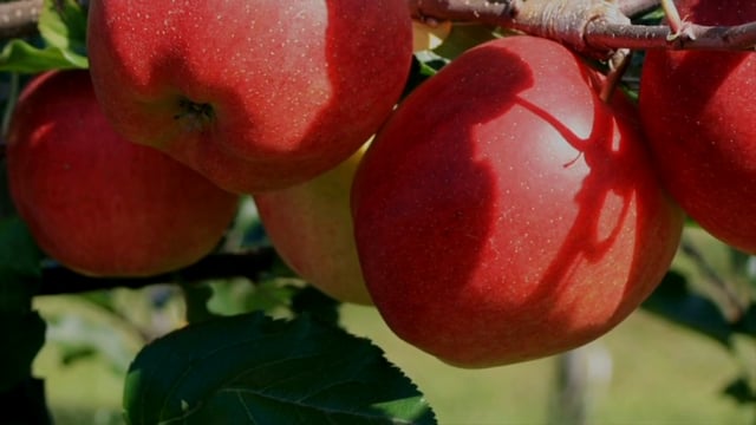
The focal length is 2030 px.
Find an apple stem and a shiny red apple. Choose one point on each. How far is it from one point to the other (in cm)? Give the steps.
Apple stem: pixel (616, 73), depth ≈ 45.2 cm
Shiny red apple: pixel (510, 209), depth ≈ 44.1 cm
Offset in the image plane ≈ 3.9 cm
Depth offset = 45.2 - 44.1 = 1.1 cm
Distance = sqrt(offset in the image plane^2 + depth offset^2) = sqrt(3.9^2 + 1.1^2) = 4.1 cm
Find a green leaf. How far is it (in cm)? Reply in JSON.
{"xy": [689, 308], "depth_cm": 70.1}
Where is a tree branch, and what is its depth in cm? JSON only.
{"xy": [186, 274], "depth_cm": 58.6}
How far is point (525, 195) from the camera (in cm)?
44.0
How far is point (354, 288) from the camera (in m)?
0.53
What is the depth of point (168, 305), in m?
0.86
